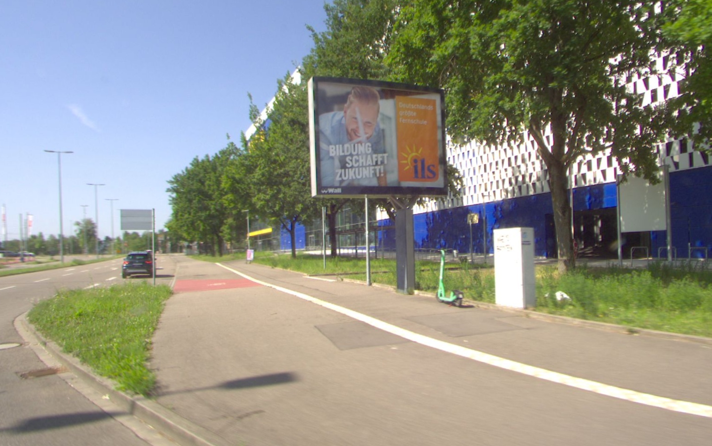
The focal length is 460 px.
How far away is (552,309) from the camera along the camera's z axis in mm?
7888

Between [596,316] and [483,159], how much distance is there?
3258 cm

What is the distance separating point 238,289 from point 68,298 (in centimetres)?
503

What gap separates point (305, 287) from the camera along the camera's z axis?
15106 millimetres

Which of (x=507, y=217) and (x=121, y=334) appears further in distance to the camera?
(x=507, y=217)

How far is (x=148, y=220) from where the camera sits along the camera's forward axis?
16.6 m

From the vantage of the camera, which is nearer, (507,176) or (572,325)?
(572,325)

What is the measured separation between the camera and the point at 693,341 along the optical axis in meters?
5.81

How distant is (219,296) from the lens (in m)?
13.5

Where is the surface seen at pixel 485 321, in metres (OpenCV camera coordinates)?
(2.21, 1.61, 7.66)

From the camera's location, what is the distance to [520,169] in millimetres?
34766

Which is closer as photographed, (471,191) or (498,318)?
(498,318)

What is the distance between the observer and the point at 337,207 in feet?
129

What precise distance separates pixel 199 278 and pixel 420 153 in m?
16.1

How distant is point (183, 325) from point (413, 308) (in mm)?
4509

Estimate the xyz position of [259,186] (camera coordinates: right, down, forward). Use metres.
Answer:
(-7.44, -2.68, 35.54)

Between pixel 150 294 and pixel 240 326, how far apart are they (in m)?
7.03

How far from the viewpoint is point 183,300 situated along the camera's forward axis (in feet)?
42.0

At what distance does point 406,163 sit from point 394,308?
4.23m

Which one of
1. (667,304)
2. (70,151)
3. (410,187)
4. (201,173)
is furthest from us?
(201,173)

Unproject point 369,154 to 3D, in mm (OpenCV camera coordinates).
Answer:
(359, -1683, 11847)

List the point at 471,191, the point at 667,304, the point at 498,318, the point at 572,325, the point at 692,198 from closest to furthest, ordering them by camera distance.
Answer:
the point at 572,325 → the point at 498,318 → the point at 667,304 → the point at 692,198 → the point at 471,191

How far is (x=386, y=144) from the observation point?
12002mm
